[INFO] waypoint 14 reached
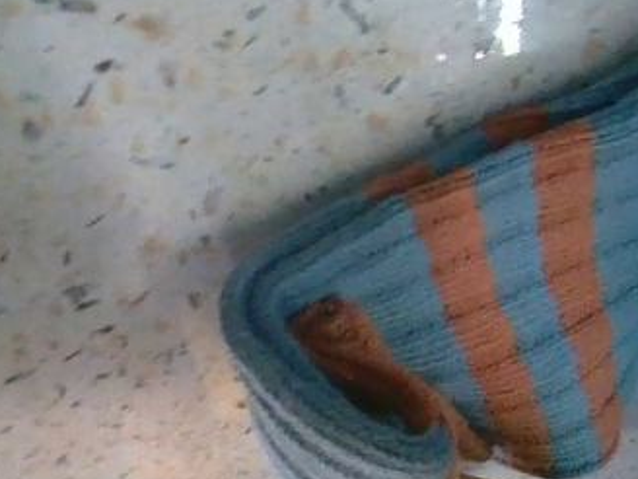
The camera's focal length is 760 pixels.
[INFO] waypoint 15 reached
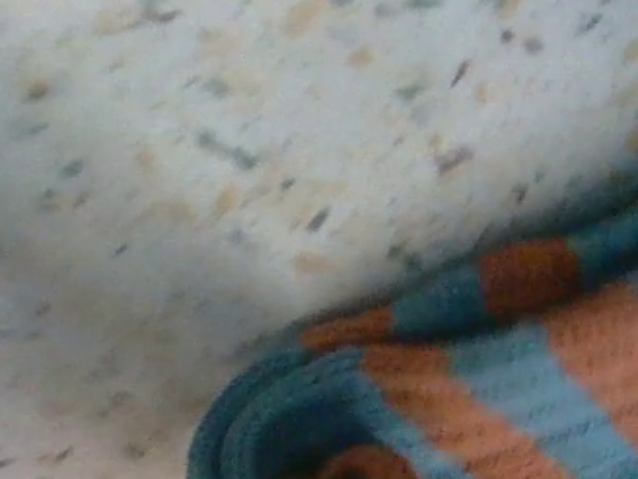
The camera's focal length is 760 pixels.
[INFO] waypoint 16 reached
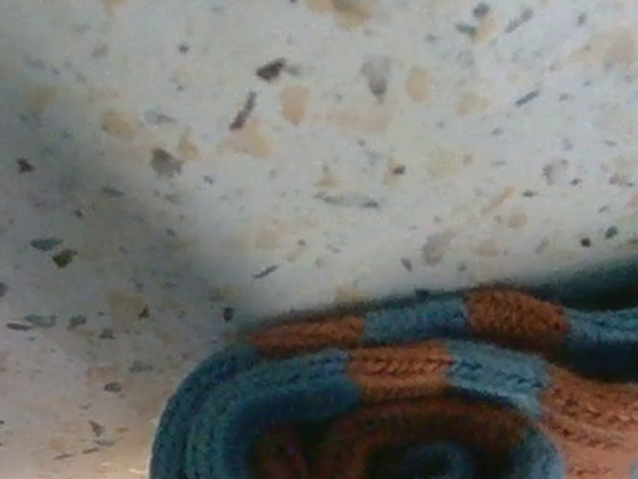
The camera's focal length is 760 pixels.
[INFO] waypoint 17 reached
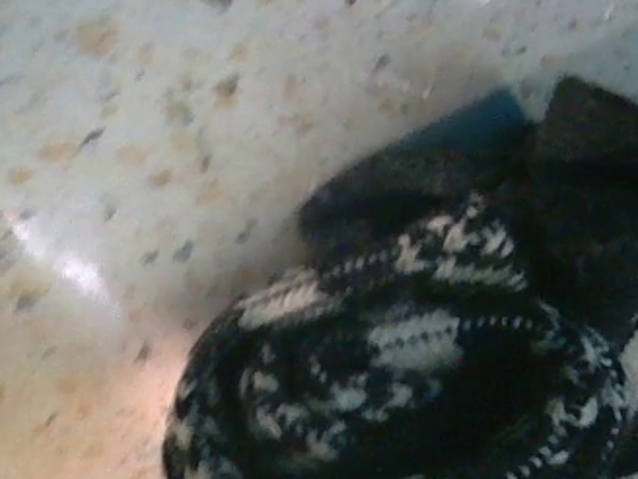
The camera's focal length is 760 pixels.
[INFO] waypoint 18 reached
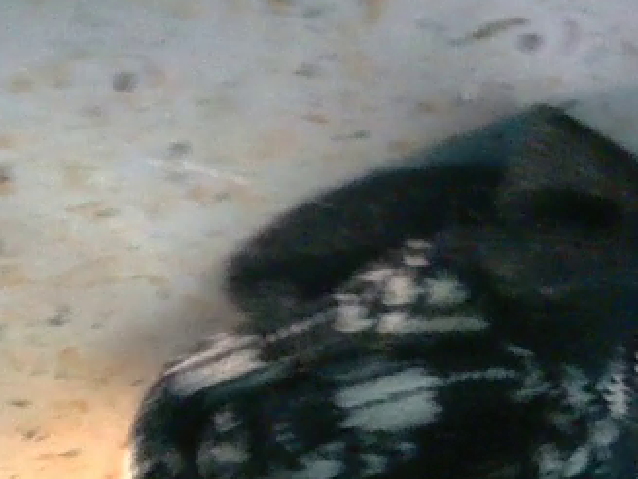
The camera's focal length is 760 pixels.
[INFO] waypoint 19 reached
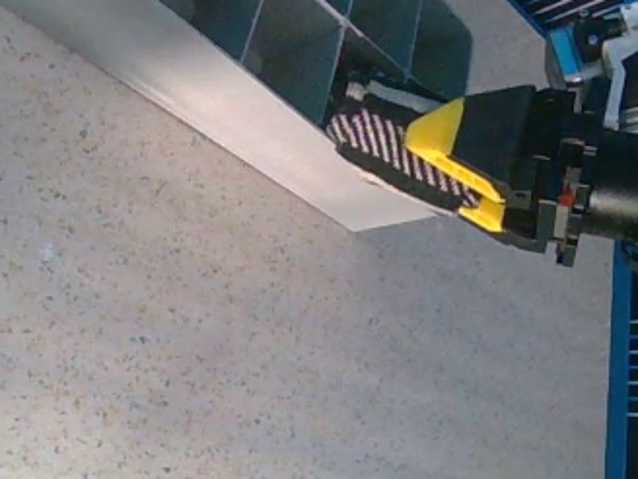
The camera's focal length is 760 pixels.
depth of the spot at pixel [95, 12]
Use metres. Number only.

0.378

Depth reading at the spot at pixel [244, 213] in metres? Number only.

0.490

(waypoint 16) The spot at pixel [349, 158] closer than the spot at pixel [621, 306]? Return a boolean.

True

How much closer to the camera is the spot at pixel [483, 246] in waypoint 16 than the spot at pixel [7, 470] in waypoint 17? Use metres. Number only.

0.022

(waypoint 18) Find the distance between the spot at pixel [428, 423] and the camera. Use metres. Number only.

0.072

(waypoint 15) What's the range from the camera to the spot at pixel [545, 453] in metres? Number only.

0.090

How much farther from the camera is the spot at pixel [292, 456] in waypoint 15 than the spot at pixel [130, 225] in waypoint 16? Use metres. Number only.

0.020

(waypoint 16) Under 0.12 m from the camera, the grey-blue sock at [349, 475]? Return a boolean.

True

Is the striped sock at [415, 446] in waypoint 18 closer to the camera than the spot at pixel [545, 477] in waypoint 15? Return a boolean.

True

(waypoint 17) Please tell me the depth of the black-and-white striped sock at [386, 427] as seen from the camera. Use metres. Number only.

0.078

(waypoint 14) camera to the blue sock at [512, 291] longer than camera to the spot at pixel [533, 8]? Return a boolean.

True

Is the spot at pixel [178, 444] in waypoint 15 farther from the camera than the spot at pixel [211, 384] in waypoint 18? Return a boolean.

True

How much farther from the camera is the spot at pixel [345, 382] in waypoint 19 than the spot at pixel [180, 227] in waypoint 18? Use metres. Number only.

0.455

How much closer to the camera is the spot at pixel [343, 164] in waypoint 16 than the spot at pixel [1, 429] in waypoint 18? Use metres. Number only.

0.028

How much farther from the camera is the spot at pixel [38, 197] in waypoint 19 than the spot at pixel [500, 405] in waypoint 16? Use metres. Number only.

0.316

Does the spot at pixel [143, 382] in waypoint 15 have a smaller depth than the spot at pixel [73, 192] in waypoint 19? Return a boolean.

True

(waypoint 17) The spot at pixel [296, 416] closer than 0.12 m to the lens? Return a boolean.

True

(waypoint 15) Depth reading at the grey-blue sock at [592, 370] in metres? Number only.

0.083

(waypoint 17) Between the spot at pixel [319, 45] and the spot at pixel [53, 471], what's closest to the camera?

spot at pixel [319, 45]

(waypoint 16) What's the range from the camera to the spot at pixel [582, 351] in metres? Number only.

0.077

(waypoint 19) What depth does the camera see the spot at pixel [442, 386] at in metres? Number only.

0.613

